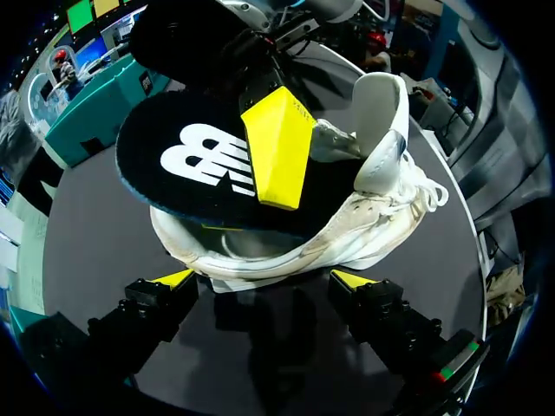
Question: For this image, determine the depth of the point at (279, 204).
Answer: 6.5 cm

Question: For this image, determine the depth of the point at (387, 204).
Answer: 10.3 cm

Question: For this image, determine the depth of the point at (138, 271).
Answer: 17.3 cm

Question: For this image, determine the depth of the point at (290, 204).
Answer: 6.7 cm

